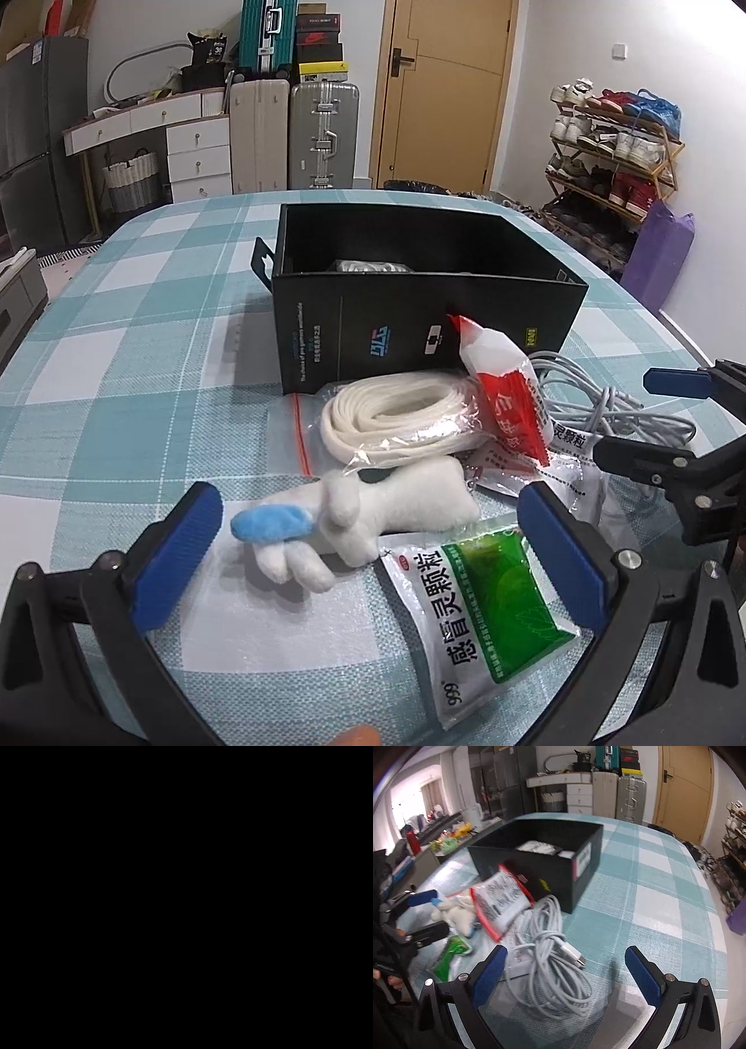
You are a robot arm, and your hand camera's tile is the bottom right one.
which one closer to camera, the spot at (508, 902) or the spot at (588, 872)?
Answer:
The spot at (508, 902).
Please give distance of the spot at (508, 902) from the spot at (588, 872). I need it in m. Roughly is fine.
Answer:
About 0.11 metres.
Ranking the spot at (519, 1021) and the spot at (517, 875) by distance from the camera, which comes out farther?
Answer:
The spot at (517, 875).
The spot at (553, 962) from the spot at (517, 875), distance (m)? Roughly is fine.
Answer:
About 0.11 metres.
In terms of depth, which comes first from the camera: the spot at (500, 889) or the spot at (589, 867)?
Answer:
The spot at (500, 889).
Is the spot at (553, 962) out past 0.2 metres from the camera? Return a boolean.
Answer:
False
